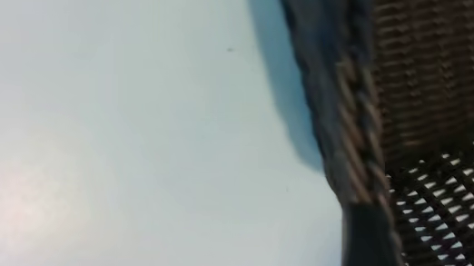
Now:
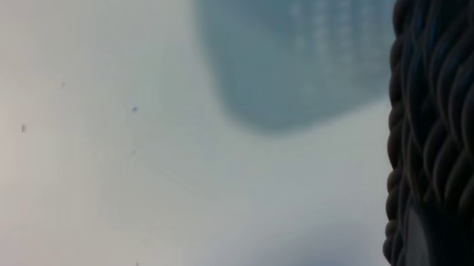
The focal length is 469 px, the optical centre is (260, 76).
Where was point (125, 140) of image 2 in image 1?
[265, 97]
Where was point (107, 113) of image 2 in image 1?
[256, 71]
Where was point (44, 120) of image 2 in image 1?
[213, 68]
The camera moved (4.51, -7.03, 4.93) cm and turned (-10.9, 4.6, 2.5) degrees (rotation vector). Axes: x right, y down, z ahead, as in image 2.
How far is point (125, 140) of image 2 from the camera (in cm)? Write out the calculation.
Same point in image 1: (265, 97)
Lens distortion: small
Without the rotation = (265, 97) rotated by (10.9, -4.6, -2.5) degrees = (226, 8)
Parallax in y = 8 - 140 = -132 px
Pixels from centre = 8 - 76 = -68 px
Depth = (focal length × move down - pixels from centre × move ahead) / parallax = (469 × (-7.03) - (-68) × 4.93) / (-132) = (-3297.07 - (-335.24)) / (-132) = -2961.83 / (-132) = 22.4 cm
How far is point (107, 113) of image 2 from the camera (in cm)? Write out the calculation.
Same point in image 1: (256, 71)
Lens distortion: small
Without the rotation = (256, 71) rotated by (10.9, -4.6, -2.5) degrees = (215, -19)
Parallax in y = -19 - 113 = -132 px
Pixels from centre = -19 - 76 = -95 px
Depth = (focal length × move down - pixels from centre × move ahead) / parallax = (469 × (-7.03) - (-95) × 4.93) / (-132) = (-3297.07 - (-468.35)) / (-132) = -2828.72 / (-132) = 21.4 cm
